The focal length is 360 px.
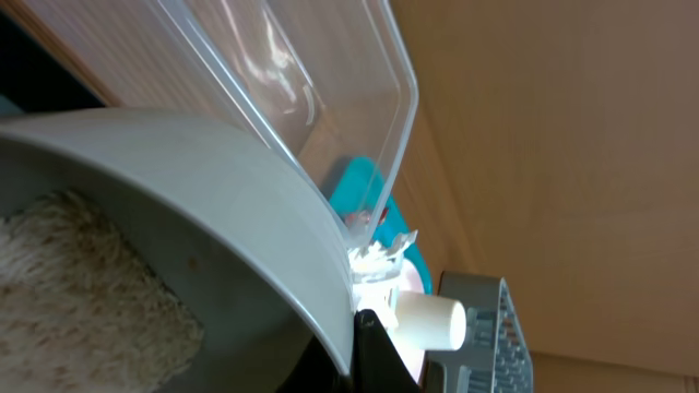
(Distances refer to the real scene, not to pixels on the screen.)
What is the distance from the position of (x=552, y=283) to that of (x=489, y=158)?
40.9 cm

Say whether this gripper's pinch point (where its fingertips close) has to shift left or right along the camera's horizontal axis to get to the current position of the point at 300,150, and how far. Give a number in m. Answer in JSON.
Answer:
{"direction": "left", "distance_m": 0.045}

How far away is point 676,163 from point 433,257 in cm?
40.3

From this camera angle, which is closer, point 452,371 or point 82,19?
point 82,19

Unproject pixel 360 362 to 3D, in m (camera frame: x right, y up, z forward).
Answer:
(0.002, -0.030, 0.064)

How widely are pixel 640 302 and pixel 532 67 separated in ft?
2.12

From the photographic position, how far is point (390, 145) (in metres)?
0.29

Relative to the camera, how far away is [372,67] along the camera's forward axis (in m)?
0.32

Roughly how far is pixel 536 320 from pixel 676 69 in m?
0.75

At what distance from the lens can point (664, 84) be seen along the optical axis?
477mm

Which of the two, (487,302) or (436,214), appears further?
(436,214)

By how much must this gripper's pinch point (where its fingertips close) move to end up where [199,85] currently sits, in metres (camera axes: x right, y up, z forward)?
(-0.103, 0.111, 0.148)

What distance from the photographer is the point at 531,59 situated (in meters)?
0.51

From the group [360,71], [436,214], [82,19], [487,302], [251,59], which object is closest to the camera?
[82,19]

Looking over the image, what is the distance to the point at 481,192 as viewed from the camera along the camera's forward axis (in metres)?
0.73

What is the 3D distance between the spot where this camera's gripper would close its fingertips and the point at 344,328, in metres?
0.02

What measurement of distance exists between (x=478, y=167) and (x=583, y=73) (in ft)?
0.77

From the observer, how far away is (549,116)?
1.852ft

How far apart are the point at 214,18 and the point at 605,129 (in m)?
0.58

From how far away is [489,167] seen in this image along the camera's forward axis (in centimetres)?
67.7

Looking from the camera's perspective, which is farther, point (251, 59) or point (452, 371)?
point (452, 371)

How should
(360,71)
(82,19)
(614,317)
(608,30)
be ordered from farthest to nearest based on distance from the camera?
(614,317), (608,30), (360,71), (82,19)

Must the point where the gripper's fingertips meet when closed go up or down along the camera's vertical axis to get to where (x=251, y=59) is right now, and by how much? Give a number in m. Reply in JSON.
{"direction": "up", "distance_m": 0.146}

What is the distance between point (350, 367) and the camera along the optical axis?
6.7 centimetres

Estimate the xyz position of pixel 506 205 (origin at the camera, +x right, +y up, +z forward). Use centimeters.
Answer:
(32.1, -1.6, 73.1)

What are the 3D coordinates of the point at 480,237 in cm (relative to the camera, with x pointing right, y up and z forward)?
(30.2, -9.2, 82.7)

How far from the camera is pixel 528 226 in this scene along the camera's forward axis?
75.0 cm
